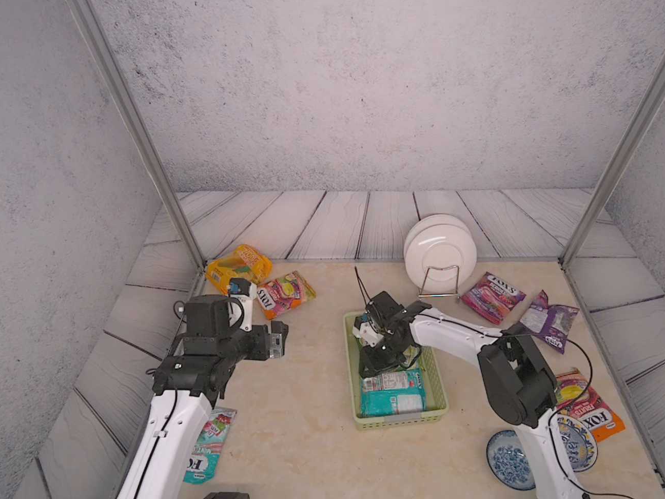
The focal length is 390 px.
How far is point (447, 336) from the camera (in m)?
0.66
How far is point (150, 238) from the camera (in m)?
0.99
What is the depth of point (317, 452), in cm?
86.1
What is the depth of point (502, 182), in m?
1.06
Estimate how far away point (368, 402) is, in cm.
90.6
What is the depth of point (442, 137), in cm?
96.0
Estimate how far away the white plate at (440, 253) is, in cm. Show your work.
Opposite edges: (404, 253), (476, 253)
Physical size ≈ 19.9 cm
Size in the image = 476 - 404 = 72 px
Depth = focal length × physical size / size in the image = 390 × 19.9 / 72 = 107.8 cm
